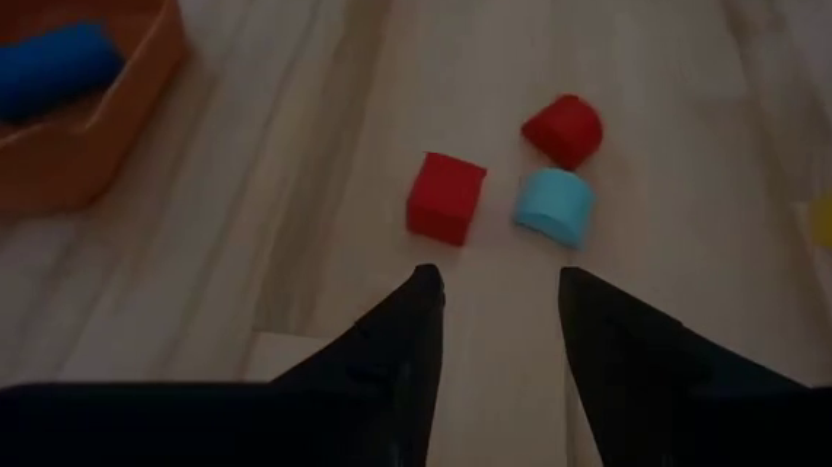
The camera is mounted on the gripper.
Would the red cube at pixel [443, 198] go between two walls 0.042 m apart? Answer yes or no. yes
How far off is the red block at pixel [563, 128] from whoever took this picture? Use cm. The depth is 25.6 cm.
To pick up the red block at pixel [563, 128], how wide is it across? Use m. About 0.038 m, judging by the image.
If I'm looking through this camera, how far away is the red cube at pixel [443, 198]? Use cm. 21.4 cm, roughly.
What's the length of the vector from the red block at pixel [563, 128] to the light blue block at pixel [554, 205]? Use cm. Around 4.9 cm.
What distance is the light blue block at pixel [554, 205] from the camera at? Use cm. About 23.3 cm from the camera.
